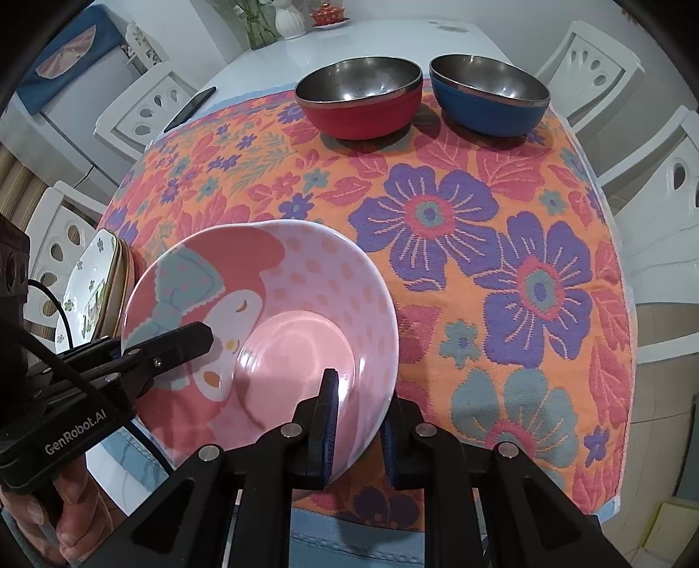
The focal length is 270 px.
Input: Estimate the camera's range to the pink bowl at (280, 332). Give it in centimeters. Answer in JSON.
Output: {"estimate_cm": 17.3}
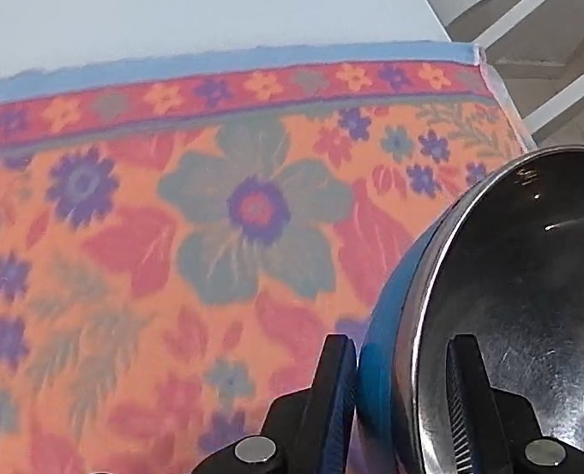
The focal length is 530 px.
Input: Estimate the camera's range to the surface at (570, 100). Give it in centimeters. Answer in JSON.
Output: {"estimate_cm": 59.8}
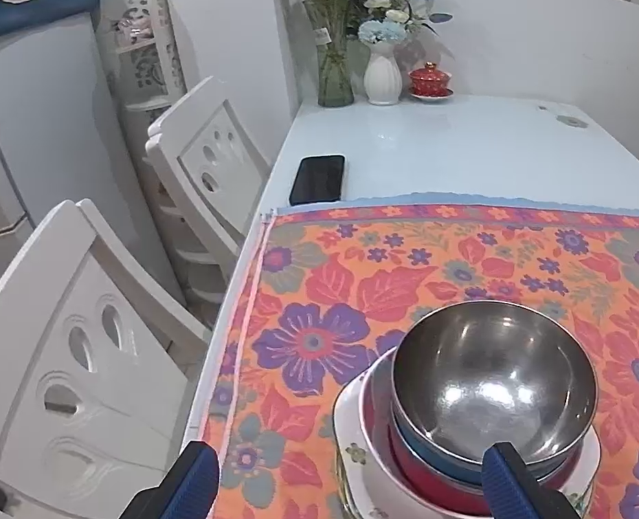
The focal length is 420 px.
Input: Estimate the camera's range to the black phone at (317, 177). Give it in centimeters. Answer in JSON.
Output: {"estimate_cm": 69.1}
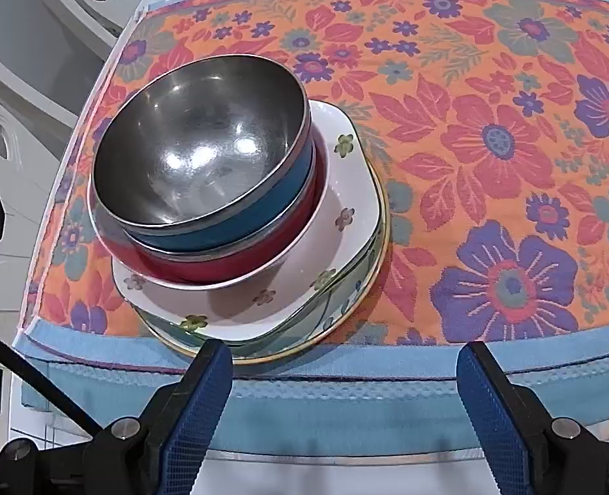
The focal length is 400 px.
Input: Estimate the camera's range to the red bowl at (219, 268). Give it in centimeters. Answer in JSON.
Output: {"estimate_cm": 19.3}
